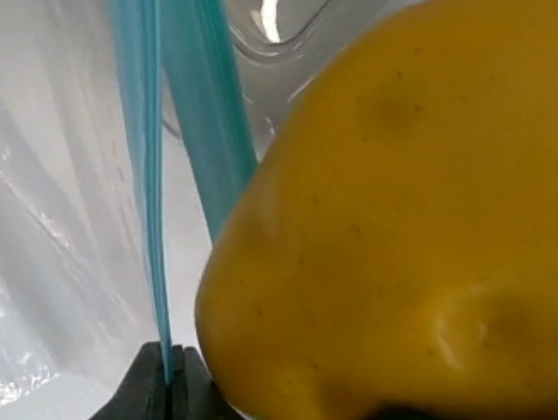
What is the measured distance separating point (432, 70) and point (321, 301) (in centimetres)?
3.3

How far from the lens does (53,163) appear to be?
0.942ft

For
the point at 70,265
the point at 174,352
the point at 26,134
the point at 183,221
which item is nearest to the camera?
the point at 174,352

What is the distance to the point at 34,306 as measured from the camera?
1.008 ft

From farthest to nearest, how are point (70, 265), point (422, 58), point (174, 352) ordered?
1. point (70, 265)
2. point (174, 352)
3. point (422, 58)

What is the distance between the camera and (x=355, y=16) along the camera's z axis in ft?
1.146

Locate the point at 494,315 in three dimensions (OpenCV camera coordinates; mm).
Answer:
(26, 13, 85)

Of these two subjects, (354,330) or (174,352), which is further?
(174,352)

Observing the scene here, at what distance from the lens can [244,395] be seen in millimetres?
103

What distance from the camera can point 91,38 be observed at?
27.7 cm

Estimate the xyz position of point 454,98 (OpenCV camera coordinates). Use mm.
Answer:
(21, -13, 85)

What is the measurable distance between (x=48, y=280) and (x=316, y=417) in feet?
0.782

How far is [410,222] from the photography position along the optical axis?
0.282ft

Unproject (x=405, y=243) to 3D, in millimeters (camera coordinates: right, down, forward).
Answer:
(16, 4, 86)

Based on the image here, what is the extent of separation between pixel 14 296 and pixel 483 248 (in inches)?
10.40

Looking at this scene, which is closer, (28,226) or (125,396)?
(125,396)

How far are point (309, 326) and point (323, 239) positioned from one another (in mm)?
13

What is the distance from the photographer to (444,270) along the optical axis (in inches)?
3.34

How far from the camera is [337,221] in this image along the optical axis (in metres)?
0.090

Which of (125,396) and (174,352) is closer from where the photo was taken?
(125,396)

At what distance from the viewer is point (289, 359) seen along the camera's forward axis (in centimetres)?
9.7
